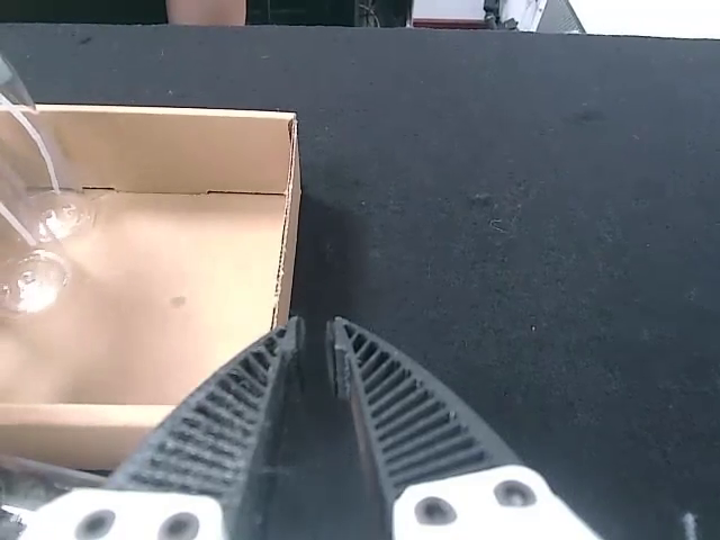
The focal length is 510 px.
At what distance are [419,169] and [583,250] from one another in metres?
0.095

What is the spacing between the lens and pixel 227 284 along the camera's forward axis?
0.238m

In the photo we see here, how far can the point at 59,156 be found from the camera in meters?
0.241

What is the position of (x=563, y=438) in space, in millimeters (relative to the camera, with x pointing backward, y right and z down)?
(-199, 82, 68)

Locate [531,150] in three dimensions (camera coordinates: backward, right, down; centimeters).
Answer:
(-29.6, 10.3, -6.6)

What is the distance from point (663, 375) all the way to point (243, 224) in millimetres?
202

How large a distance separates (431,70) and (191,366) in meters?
0.245

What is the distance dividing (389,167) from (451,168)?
0.035 m

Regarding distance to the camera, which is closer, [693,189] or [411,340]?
[411,340]

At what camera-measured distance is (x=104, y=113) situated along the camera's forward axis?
23.2 cm

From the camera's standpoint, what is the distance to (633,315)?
23.2cm

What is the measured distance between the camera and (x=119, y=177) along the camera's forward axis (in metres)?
0.263

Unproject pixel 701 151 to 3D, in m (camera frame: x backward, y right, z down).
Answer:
(-0.296, 0.202, -0.066)

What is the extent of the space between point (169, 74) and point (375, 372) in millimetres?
293

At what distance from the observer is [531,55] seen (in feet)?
1.153

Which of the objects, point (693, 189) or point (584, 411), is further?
point (693, 189)

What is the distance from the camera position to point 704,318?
0.231 metres

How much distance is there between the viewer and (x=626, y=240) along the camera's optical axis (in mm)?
257

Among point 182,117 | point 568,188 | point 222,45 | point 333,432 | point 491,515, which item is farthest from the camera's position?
point 222,45

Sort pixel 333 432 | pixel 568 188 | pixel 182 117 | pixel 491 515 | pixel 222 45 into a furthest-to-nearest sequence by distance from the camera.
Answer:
pixel 222 45 → pixel 568 188 → pixel 182 117 → pixel 333 432 → pixel 491 515

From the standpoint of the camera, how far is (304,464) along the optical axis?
19.2cm

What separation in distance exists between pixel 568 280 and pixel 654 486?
9.2 centimetres

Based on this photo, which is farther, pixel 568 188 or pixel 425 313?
pixel 568 188
